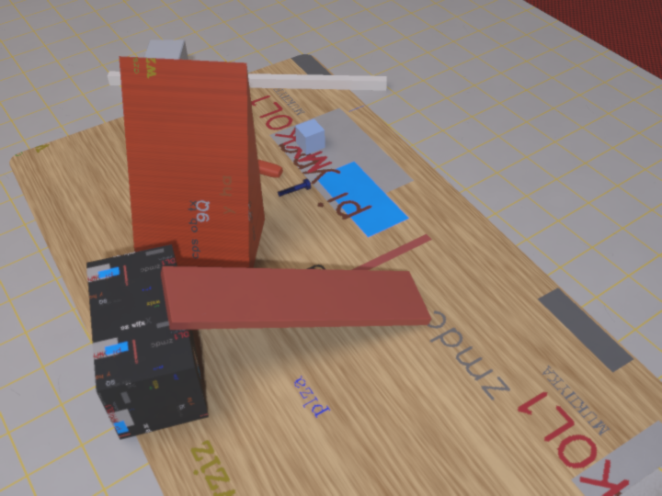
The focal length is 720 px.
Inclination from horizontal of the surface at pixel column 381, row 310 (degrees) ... 20
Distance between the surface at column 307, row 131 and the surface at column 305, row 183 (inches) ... 2
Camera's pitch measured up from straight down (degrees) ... 42
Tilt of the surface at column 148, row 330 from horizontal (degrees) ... 0
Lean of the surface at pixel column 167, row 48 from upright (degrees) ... 90
